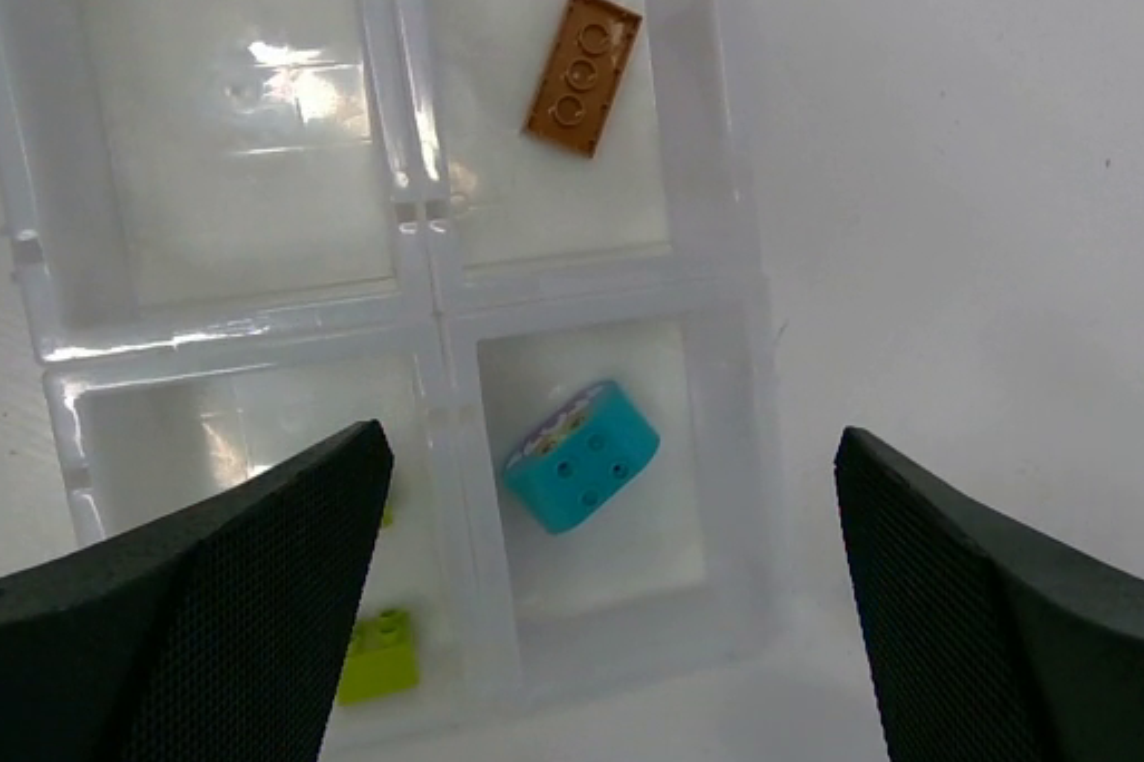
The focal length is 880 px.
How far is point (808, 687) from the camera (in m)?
0.44
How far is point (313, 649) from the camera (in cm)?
11.7
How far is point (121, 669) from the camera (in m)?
0.07
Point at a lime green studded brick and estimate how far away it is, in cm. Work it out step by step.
Position in the image: (382, 667)
Endpoints: (367, 621), (380, 696)
Size in pixels = sqrt((380 - 367)^2 + (696 - 621)^2) = 76 px
True size ≈ 3.2 cm
Depth = focal length * true size / size in pixels = 880 * 3.2 / 76 = 37.1 cm
